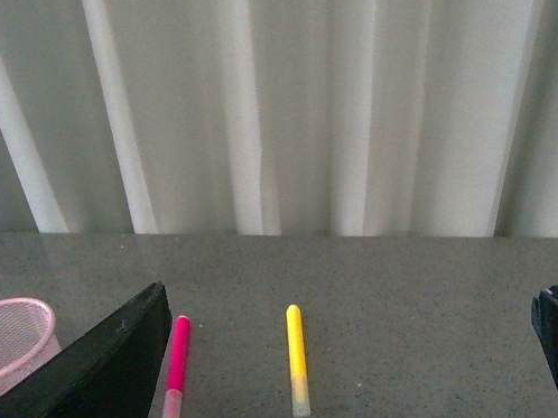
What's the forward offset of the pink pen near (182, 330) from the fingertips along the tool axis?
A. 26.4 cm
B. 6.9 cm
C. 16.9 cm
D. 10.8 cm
A
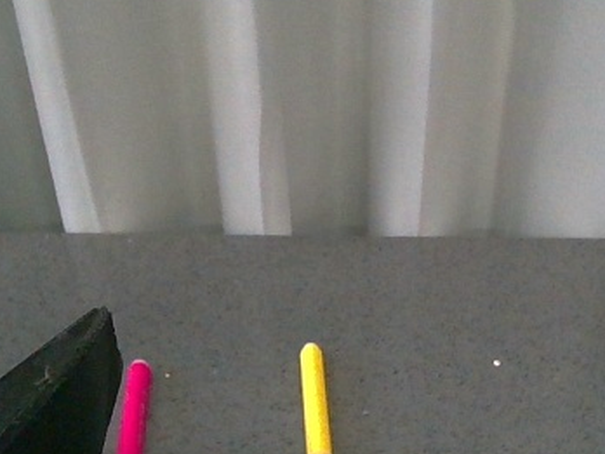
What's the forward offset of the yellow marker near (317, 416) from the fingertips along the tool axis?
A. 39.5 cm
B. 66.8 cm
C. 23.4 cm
C
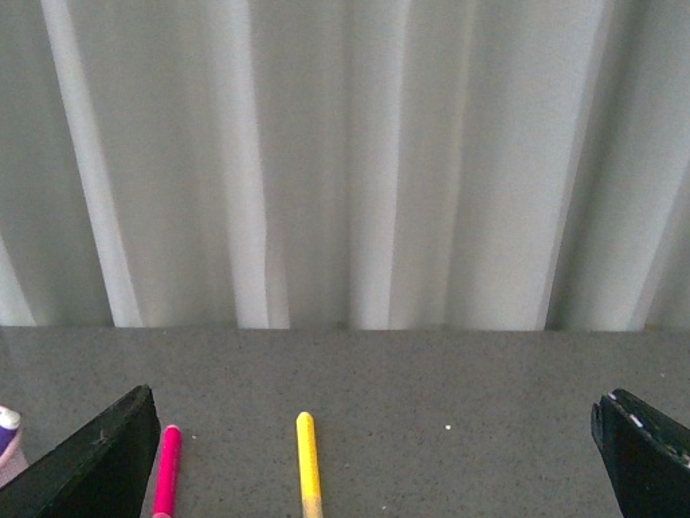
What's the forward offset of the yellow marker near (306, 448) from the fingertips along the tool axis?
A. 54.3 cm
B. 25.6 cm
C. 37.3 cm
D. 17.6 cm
B
